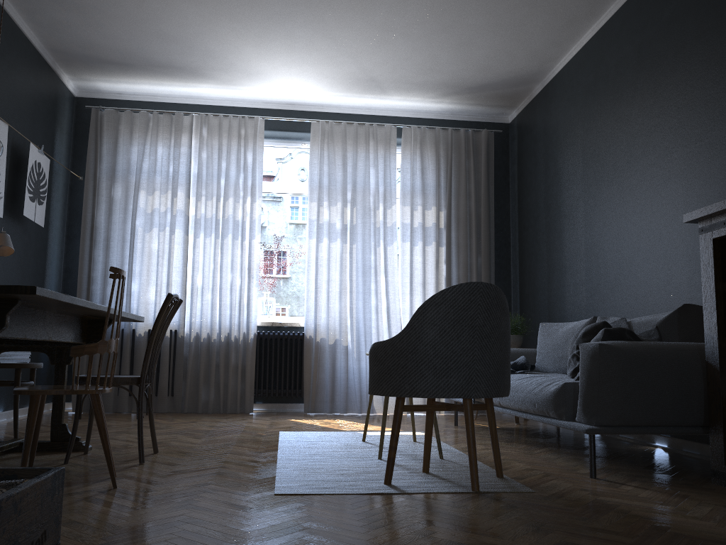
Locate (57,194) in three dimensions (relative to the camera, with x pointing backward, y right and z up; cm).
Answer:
(-563, -273, 79)

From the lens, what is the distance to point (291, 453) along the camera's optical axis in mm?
3299

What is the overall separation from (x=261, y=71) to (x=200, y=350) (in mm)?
2539

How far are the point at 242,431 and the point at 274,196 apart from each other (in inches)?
110

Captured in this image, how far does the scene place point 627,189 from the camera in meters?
4.20

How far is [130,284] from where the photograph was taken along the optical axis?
568 cm

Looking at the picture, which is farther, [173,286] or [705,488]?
[173,286]

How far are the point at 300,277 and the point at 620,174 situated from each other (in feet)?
10.4

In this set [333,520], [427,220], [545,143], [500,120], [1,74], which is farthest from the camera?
[500,120]

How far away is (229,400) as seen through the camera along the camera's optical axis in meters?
5.63

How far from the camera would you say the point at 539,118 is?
572 centimetres

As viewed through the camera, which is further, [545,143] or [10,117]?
[545,143]

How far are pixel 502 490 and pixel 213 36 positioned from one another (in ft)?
13.4

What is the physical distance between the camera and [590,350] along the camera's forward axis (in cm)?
279

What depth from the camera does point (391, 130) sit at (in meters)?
6.14

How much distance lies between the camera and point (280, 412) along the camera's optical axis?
5812 mm

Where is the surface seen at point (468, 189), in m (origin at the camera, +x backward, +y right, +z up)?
(-6.18, 1.04, 0.91)

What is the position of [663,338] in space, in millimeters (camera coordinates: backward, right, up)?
(-3166, 1515, -283)

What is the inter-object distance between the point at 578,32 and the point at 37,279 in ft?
15.6

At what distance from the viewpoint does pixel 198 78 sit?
5.69m

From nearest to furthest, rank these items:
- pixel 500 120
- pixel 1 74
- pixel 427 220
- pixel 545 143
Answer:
1. pixel 1 74
2. pixel 545 143
3. pixel 427 220
4. pixel 500 120

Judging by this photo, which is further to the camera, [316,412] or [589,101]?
[316,412]

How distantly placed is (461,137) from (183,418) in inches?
145
